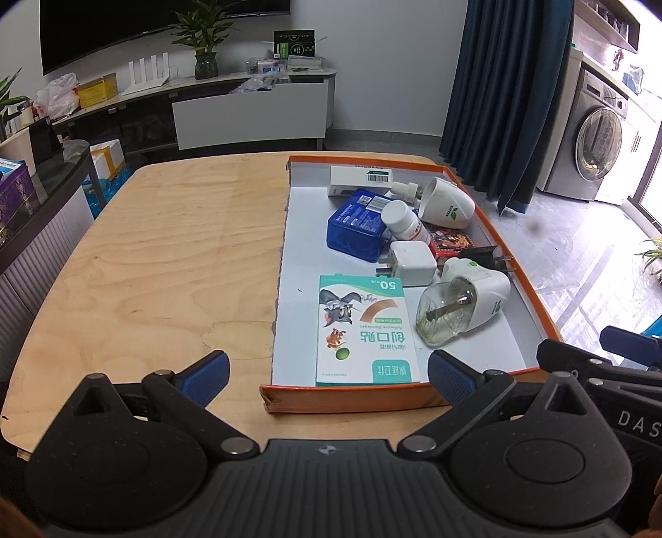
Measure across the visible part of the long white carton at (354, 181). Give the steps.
Physical size ≈ 7.4 cm
Edges: (330, 180), (392, 183)
Size in pixels = √((392 − 330)² + (183 − 180)²) = 62 px
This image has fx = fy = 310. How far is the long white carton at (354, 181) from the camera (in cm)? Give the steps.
Distance = focal length × physical size / size in pixels = 310 × 7.4 / 62 = 37.0 cm
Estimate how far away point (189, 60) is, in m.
1.102
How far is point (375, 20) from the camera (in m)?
1.104
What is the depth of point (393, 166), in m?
0.402
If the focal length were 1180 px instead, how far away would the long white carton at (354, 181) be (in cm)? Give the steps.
Distance = focal length × physical size / size in pixels = 1180 × 7.4 / 62 = 140.8 cm
